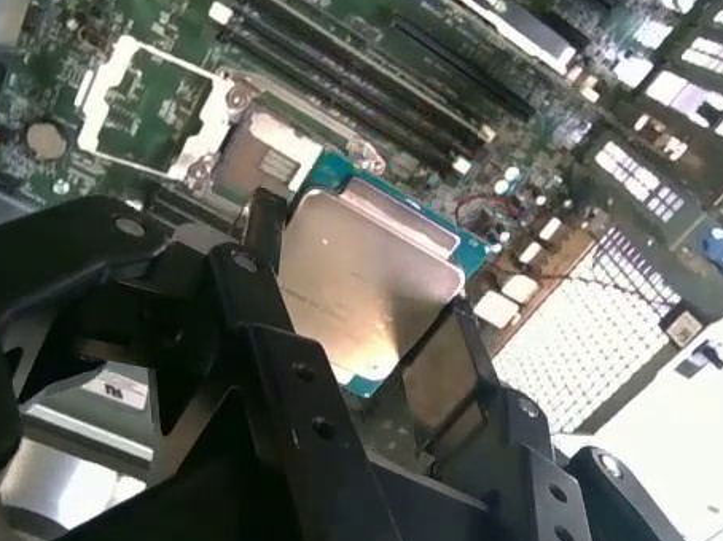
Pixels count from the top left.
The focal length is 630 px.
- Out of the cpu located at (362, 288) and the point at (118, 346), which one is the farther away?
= cpu located at (362, 288)
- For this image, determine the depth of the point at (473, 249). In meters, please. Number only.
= 0.142
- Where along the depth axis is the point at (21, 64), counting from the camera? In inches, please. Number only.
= 12.5
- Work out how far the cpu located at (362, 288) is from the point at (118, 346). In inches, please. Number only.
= 2.3
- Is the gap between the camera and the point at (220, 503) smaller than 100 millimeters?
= Yes
